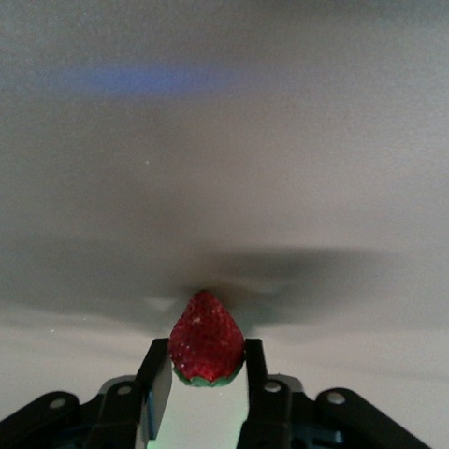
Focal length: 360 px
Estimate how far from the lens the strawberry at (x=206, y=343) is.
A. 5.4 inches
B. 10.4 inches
A
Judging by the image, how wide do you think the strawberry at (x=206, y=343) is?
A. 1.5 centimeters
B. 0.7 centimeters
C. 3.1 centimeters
C
